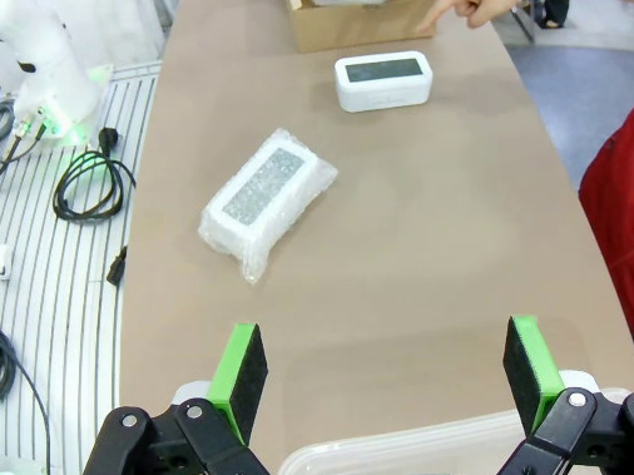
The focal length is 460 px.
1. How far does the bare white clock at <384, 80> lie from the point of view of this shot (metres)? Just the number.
0.626
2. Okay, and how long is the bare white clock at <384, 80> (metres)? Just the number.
0.139
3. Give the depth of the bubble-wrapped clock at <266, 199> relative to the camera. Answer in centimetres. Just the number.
49.7
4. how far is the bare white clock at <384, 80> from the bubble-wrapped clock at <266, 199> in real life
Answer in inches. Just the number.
9.8
